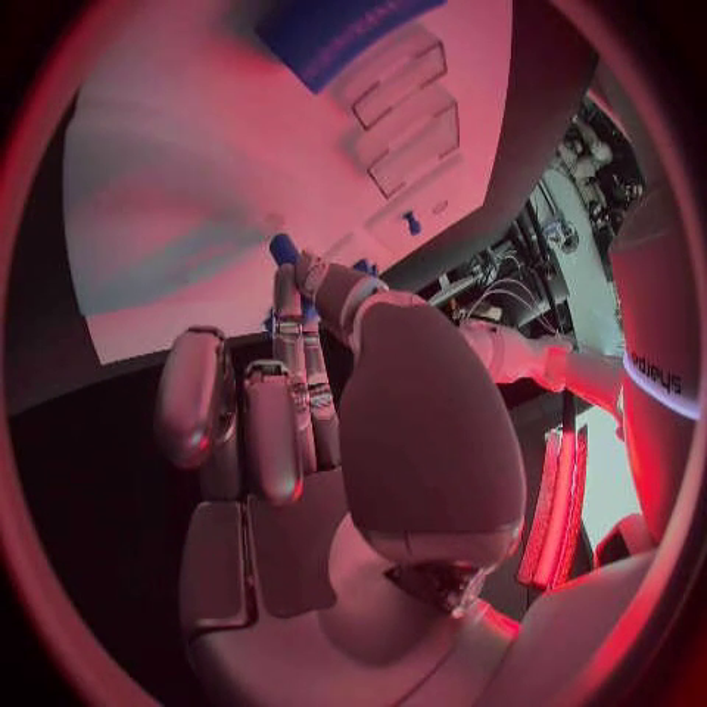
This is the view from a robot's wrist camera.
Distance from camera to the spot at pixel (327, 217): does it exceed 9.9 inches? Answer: no
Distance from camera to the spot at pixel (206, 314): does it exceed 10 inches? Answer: no
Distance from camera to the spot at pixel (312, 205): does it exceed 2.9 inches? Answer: yes
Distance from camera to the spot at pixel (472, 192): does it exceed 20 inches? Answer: no
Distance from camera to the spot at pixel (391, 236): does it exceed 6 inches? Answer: yes
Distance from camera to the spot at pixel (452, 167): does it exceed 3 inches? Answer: yes
